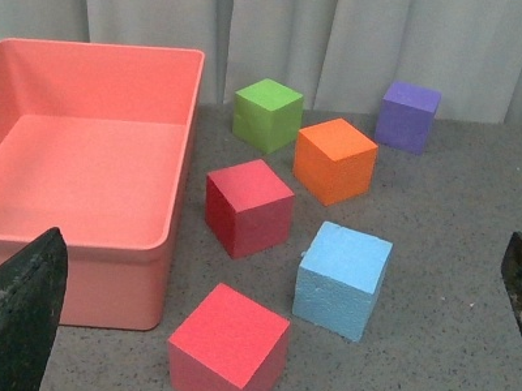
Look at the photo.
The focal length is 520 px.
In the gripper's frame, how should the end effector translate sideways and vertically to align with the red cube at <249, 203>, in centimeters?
0.5 centimeters to the right, then 19.8 centimeters down

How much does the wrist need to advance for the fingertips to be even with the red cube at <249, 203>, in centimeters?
29.3 centimeters

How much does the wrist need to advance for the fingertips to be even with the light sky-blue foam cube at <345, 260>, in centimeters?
22.9 centimeters

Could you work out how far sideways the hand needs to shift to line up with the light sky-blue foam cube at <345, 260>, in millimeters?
77 millimeters to the right

